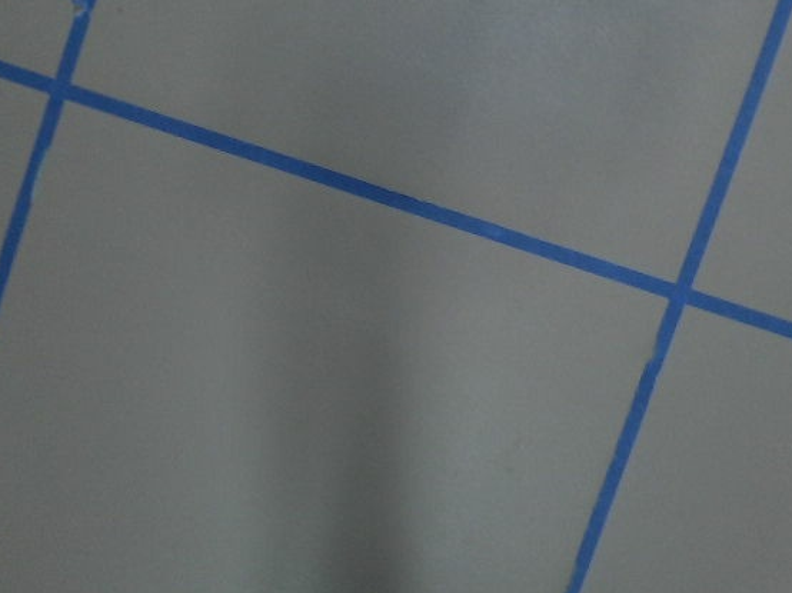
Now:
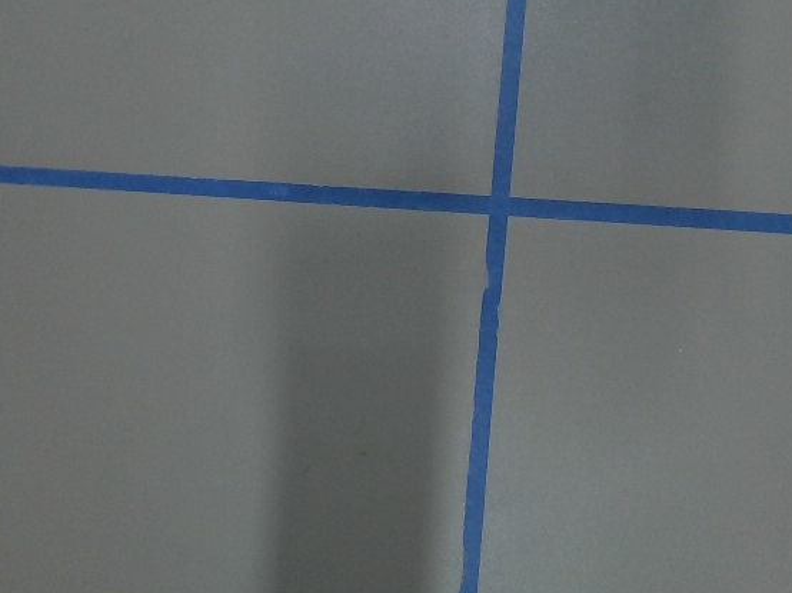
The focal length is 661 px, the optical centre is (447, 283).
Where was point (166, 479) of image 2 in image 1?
[330, 456]
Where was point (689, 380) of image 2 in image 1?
out of view
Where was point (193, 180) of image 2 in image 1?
[419, 202]
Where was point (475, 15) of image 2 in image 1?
[704, 124]
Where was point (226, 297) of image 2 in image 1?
[423, 312]
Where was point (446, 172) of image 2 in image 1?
[644, 253]
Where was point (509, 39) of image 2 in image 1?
[727, 154]
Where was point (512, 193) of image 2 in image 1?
[694, 285]
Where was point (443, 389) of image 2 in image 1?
[593, 434]
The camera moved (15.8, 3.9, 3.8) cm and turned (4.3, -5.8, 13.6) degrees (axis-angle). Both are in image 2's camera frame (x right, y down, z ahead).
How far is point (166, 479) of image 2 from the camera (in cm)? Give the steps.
In image 1: (330, 456)
Lens distortion: small
With the camera's turn undone = (330, 456) rotated by (-4.3, 5.8, -13.6) degrees = (446, 523)
Parallax in x = 446 - 166 = 280 px
Pixels from centre = 446 - 447 = -1 px
Depth = (focal length * move right - pixels from centre * move ahead) / parallax = (661 * 15.8 - (-1) * 3.8) / 280 = (10443.8 - (-3.8)) / 280 = 10447.6 / 280 = 37.3 cm
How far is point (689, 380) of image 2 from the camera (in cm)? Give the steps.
In image 1: out of view, so can't triangulate
Depth by eye ≈ 34.7 cm
